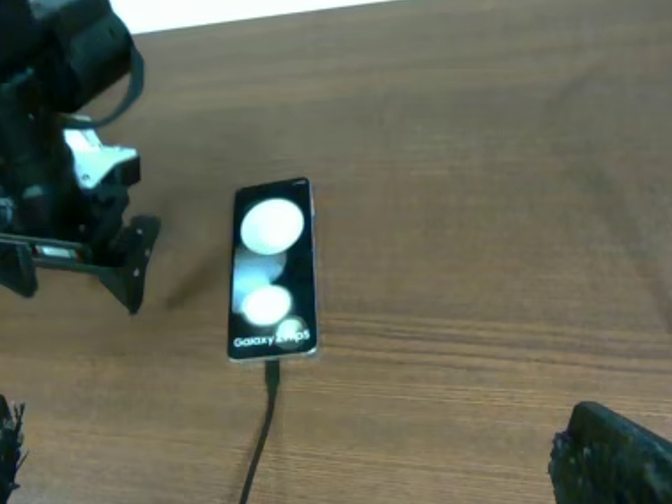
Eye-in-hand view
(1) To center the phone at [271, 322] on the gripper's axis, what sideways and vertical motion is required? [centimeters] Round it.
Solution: You'd move 2 cm left and 19 cm down.
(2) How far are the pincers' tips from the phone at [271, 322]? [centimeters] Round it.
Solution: It's 36 cm.
